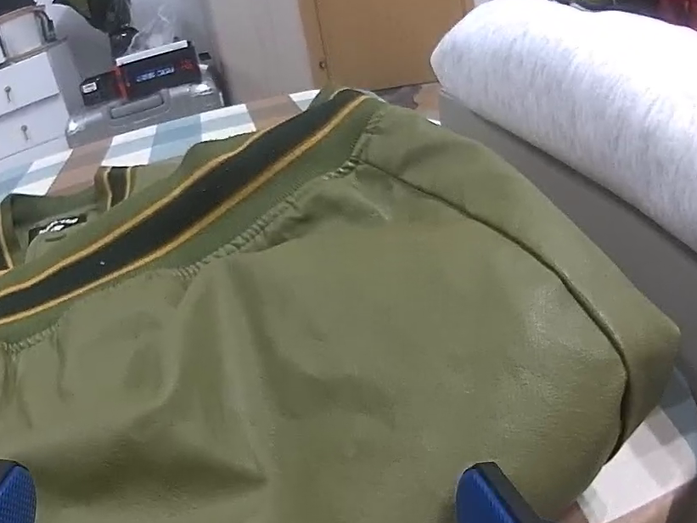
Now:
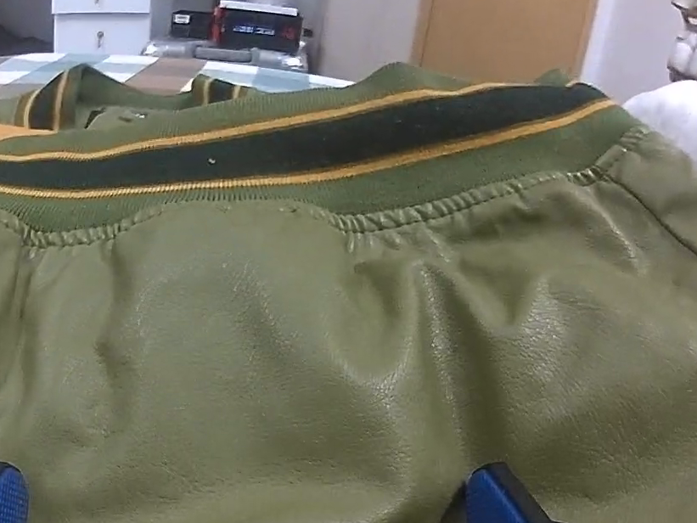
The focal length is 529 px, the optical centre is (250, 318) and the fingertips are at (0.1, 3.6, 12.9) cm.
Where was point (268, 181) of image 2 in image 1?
[137, 263]
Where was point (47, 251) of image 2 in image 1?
[21, 353]
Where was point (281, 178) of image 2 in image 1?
[144, 259]
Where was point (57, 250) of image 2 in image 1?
[26, 350]
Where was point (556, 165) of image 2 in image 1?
[321, 170]
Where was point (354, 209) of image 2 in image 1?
[193, 260]
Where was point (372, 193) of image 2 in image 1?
[202, 244]
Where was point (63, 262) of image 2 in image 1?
[31, 356]
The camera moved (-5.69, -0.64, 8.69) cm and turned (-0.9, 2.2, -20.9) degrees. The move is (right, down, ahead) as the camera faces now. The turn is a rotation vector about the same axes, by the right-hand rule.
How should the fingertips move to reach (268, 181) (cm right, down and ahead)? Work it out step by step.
Match in image 1: (137, 263)
Lens distortion: small
With the camera's turn undone = (137, 263) rotated by (0.9, -2.2, 20.9) degrees = (145, 213)
Disparity in x = 145 - 268 = -123 px
Pixels from centre = 145 - 250 = -105 px
Depth = (focal length · move right - pixels from centre · move ahead) / disparity = (529 · (-5.69) - (-105) · 8.69) / (-123) = (-3010.01 - (-912.45)) / (-123) = -2097.56 / (-123) = 17.1 cm
Right of the camera = (x - centre x) · depth / focal length = (268 - 250) · 17.1 / 529 = 0.6 cm
Down from the camera = (y - centre y) · depth / focal length = (181 - 318) · 17.1 / 529 = -4.4 cm
Offset = (right, down, depth) - fingertips = (0.6, -4.4, 17.1) - (0.1, 3.6, 12.9) = (0.5, -8.0, 4.2) cm
Between the fingers? no
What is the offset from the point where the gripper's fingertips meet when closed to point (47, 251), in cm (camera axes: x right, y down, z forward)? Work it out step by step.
Match in image 1: (21, 353)
Lens distortion: too large to triangulate
Estimated depth ≈ 14.8 cm
Right of the camera ≈ -6.0 cm
Down from the camera ≈ -2.0 cm
Offset = (right, down, depth) - fingertips = (-6.0, -2.0, 14.8) - (0.1, 3.6, 12.9) = (-6.1, -5.6, 1.9) cm
Between the fingers? no
